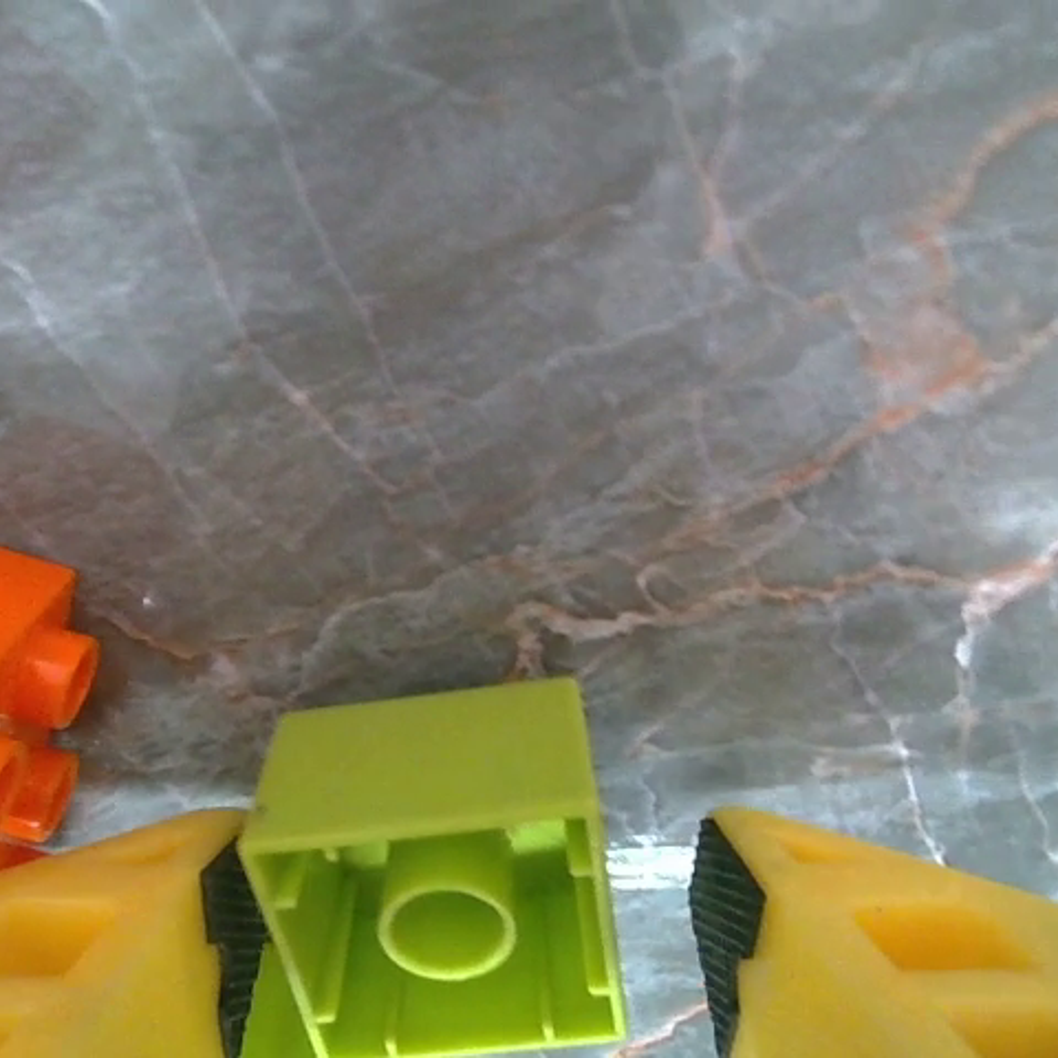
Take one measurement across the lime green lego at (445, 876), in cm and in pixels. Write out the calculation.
True size ~ 3.1 cm
Edges: (258, 898), (602, 858)
Size in the image = sqrt((602 - 258)**2 + (898 - 858)**2) = 346 px
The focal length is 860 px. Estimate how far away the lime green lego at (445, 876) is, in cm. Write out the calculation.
Distance from the camera = focal length * true size / size in the image = 860 * 3.1 / 346 = 7.7 cm
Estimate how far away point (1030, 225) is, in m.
0.07
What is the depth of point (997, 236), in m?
0.07
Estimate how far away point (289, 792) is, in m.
0.08
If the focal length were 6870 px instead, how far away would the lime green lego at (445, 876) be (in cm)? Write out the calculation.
Distance from the camera = focal length * true size / size in the image = 6870 * 3.1 / 346 = 61.6 cm
